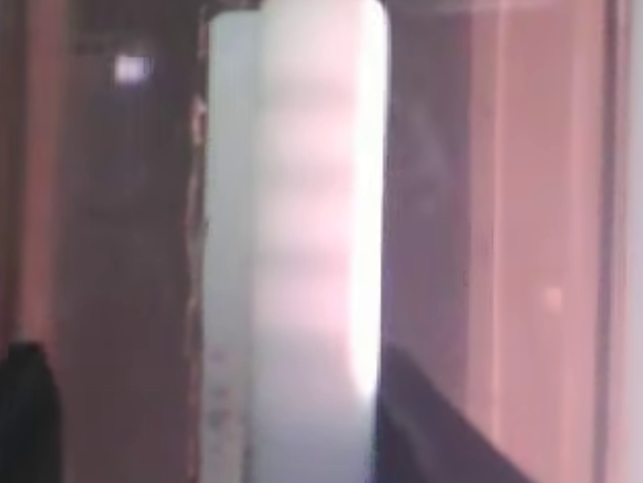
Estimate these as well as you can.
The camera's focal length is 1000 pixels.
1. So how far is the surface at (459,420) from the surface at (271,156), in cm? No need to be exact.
The estimated distance from the surface at (271,156) to the surface at (459,420) is 3 centimeters.
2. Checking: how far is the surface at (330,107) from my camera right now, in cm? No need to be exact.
The camera sees the surface at (330,107) at a depth of 10 centimeters.
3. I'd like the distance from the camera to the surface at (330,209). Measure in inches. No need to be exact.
The surface at (330,209) is at a depth of 4 inches.
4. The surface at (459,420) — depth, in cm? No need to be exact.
In camera coordinates, the surface at (459,420) has a depth of 10 centimeters.
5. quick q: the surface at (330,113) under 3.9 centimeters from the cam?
no
